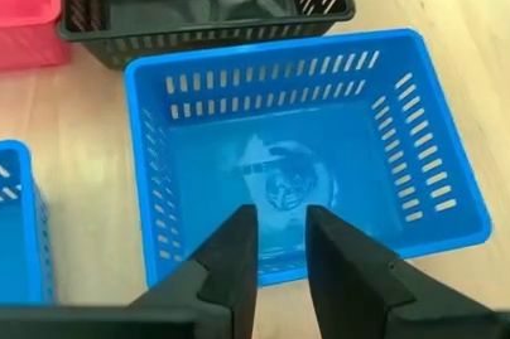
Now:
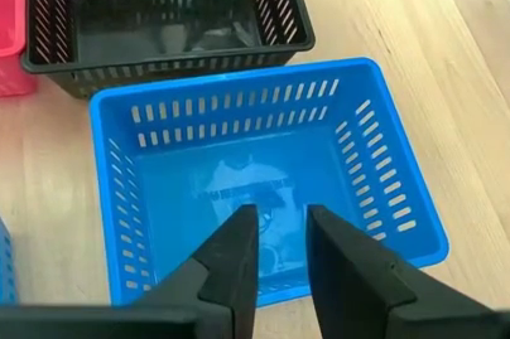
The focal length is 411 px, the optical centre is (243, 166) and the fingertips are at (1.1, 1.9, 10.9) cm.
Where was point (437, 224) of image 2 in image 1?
[480, 204]
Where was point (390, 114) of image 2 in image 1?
[433, 88]
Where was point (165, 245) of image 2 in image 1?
[196, 217]
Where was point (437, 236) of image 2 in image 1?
[479, 216]
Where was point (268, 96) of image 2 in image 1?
[304, 68]
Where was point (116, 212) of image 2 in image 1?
[150, 183]
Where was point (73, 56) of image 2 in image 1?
[107, 25]
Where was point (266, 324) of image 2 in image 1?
[297, 299]
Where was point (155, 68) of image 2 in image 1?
[190, 38]
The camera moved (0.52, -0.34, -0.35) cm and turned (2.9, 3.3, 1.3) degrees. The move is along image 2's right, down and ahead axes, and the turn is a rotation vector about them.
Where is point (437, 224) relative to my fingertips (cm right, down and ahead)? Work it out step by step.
In image 1: (480, 204)
Lens distortion: small
With the camera's turn undone = (480, 204) rotated by (-2.9, -3.3, -1.3) degrees = (452, 219)
Parallax in x = 452 - 437 = 15 px
Pixels from centre = 452 - 243 = 209 px
Depth = (focal length * move right - pixels from centre * move ahead) / parallax = (411 * 0.52 - 209 * (-0.35)) / 15 = (213.72 - (-73.15)) / 15 = 286.87 / 15 = 19.1 cm
Right of the camera = (x - centre x) * depth / focal length = (437 - 243) * 19.1 / 411 = 9.0 cm
Down from the camera = (y - centre y) * depth / focal length = (224 - 166) * 19.1 / 411 = 2.7 cm
Offset = (right, down, depth) - fingertips = (9.0, 2.7, 19.1) - (1.1, 1.9, 10.9) = (7.9, 0.8, 8.2) cm
If I closed now, would that point be between the fingertips? no
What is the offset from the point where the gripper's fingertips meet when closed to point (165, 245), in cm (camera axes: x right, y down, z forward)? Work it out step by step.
In image 1: (196, 217)
Lens distortion: small
With the camera's turn undone = (196, 217) rotated by (-2.9, -3.3, -1.3) degrees = (173, 240)
Parallax in x = 173 - 165 = 8 px, too small to triangulate
Depth by eye ~ 22.7 cm
Right of the camera = (x - centre x) * depth / focal length = (165 - 243) * 22.7 / 411 = -4.3 cm
Down from the camera = (y - centre y) * depth / focal length = (245 - 166) * 22.7 / 411 = 4.4 cm
Offset = (right, down, depth) - fingertips = (-4.3, 4.4, 22.7) - (1.1, 1.9, 10.9) = (-5.4, 2.5, 11.8) cm
If I closed now, would that point be between the fingertips? no
